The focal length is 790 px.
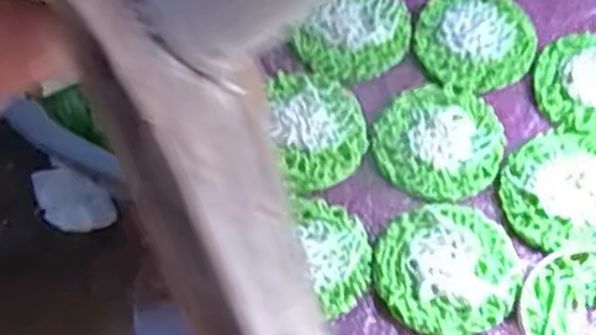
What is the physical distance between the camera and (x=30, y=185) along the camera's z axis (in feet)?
2.145

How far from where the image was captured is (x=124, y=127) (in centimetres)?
16.5

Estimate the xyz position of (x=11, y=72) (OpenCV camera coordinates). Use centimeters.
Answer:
(-9.3, -3.1, 26.2)

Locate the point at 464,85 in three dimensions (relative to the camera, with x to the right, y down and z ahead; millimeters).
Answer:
(108, -53, 505)

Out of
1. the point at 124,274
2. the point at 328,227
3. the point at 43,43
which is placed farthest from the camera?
the point at 124,274

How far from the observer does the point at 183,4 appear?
0.182 m

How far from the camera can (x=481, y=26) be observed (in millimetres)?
521

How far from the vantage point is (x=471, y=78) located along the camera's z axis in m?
0.508

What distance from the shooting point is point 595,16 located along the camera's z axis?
0.535 m

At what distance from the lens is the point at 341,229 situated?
17.62 inches

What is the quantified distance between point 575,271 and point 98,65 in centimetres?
34.5

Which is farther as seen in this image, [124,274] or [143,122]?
[124,274]

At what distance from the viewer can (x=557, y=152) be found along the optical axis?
47.6 centimetres

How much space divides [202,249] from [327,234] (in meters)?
0.287

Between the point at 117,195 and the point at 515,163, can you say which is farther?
the point at 117,195

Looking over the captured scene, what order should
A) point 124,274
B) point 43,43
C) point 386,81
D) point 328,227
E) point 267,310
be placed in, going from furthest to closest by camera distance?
point 124,274, point 386,81, point 328,227, point 43,43, point 267,310

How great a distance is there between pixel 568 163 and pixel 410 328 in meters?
0.146

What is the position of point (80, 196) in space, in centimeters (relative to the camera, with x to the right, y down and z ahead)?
(-17.8, 2.4, 65.5)

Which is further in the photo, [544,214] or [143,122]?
[544,214]

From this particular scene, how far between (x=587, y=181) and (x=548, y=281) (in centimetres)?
7.2

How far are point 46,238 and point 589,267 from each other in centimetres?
42.8

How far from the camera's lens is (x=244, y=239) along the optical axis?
166 mm

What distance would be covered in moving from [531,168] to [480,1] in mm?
129
